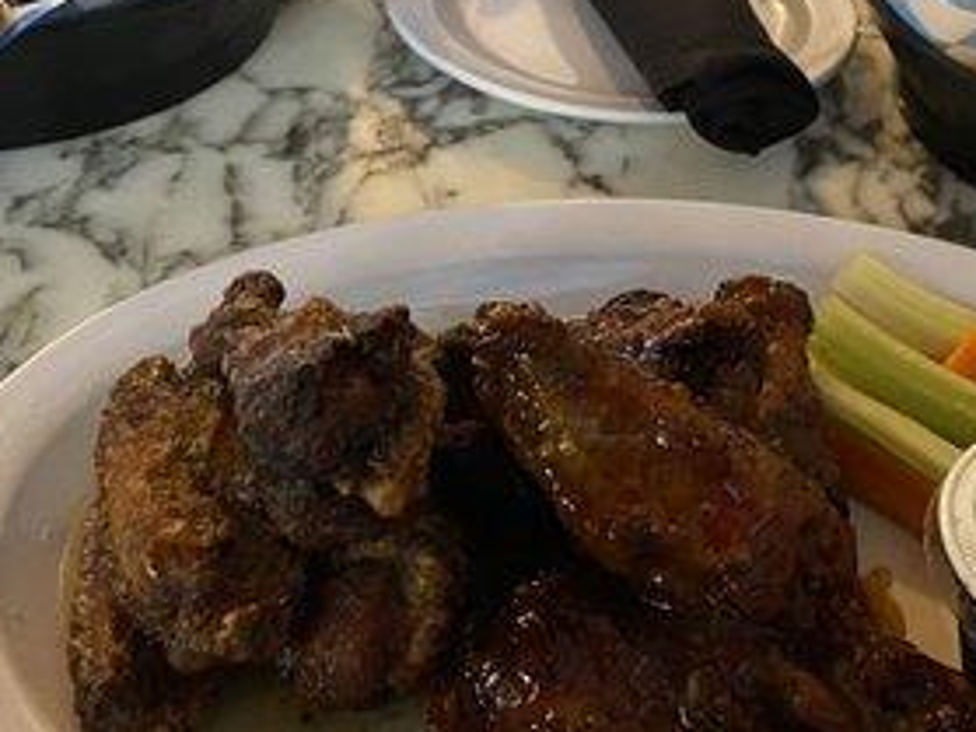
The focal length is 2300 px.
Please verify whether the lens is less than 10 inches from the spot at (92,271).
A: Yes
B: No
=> B: No
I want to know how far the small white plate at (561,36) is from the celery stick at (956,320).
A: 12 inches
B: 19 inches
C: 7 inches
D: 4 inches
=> C: 7 inches
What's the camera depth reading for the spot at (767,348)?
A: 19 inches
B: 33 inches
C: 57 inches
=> A: 19 inches
